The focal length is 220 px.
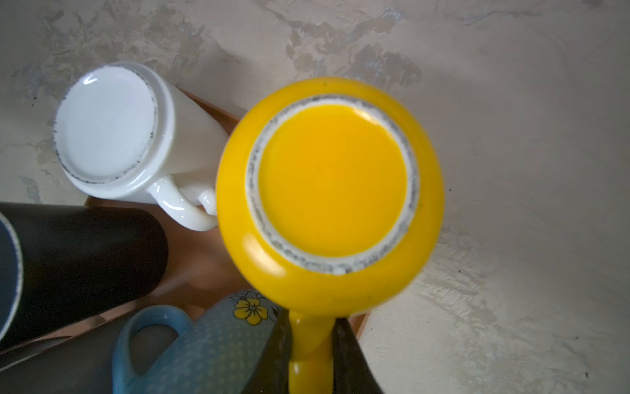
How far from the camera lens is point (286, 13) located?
0.219 meters

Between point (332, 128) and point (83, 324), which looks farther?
point (83, 324)

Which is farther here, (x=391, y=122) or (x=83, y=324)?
(x=83, y=324)

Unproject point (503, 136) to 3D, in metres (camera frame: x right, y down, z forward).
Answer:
(0.160, -0.045, 0.184)

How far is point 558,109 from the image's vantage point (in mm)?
181

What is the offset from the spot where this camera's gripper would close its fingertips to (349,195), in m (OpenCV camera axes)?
(0.012, -0.050, -0.032)

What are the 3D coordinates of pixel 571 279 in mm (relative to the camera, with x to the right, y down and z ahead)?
(198, 60, 168)

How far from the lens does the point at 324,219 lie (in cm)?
6.2

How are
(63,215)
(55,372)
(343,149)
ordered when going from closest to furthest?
(343,149)
(55,372)
(63,215)

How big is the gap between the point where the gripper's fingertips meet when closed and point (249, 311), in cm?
8.0

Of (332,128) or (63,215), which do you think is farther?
(63,215)

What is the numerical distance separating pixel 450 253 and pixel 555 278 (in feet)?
0.251

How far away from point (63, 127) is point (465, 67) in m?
0.299

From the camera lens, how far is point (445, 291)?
6.99 inches

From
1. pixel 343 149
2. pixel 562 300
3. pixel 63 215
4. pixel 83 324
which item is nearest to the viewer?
pixel 343 149

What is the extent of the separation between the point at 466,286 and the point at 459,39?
0.651ft

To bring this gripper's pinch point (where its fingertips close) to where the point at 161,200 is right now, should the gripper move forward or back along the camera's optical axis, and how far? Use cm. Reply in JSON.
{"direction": "forward", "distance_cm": 4.3}

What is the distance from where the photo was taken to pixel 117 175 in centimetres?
12.8

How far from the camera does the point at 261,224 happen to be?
6.2 centimetres

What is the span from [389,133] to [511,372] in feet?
0.716

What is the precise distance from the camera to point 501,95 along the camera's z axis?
187 millimetres

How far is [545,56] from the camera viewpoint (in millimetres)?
186

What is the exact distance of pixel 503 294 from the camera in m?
0.173

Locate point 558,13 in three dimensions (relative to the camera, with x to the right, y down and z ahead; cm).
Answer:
(21.0, -14.4, 18.8)

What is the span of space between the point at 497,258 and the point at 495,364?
2.93 inches

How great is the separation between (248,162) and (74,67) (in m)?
0.327

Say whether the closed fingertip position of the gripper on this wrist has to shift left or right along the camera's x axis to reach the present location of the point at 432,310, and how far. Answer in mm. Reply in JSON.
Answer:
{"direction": "right", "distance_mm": 98}
